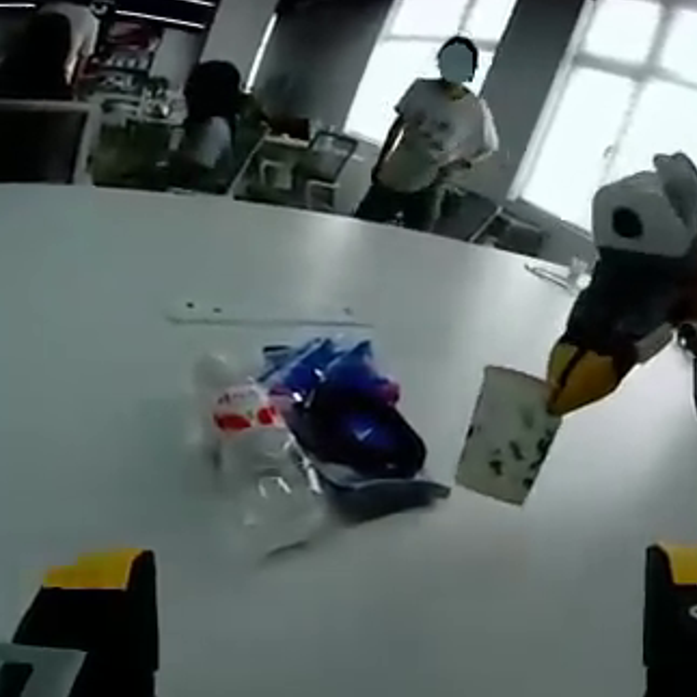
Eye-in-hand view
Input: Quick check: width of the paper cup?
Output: 54 mm
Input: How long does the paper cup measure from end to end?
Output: 83 mm
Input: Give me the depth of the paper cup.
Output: 281 mm
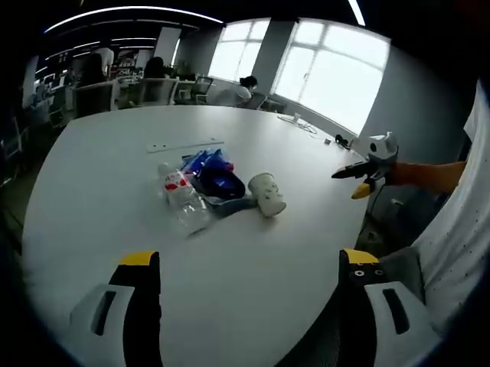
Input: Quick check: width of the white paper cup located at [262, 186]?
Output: 49 mm
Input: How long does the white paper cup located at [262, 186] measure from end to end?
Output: 96 mm
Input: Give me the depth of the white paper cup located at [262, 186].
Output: 349 mm
